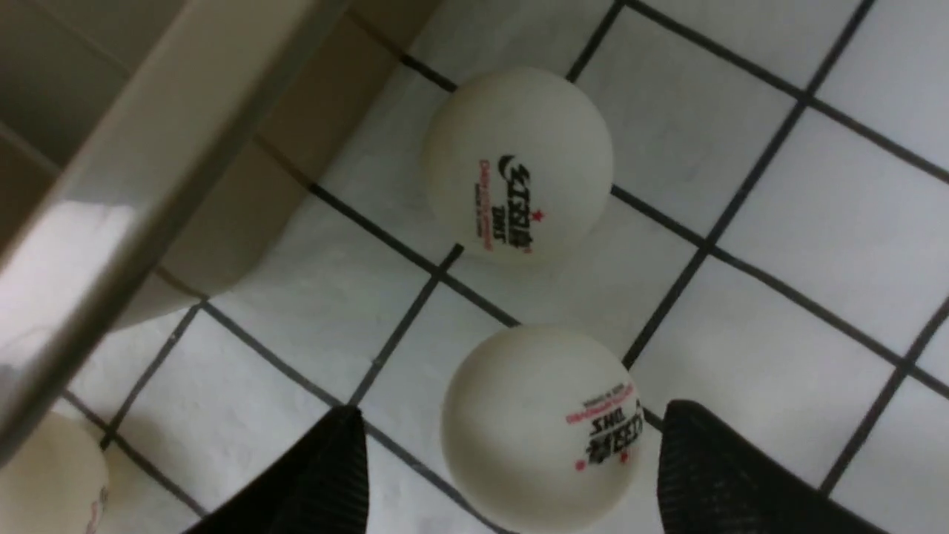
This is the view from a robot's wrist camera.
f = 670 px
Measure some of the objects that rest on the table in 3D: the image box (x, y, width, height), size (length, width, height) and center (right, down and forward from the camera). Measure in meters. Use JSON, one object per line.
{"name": "white ping pong ball", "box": [422, 67, 191, 196], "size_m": [0.035, 0.034, 0.037], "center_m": [0.010, -0.018, 0.137]}

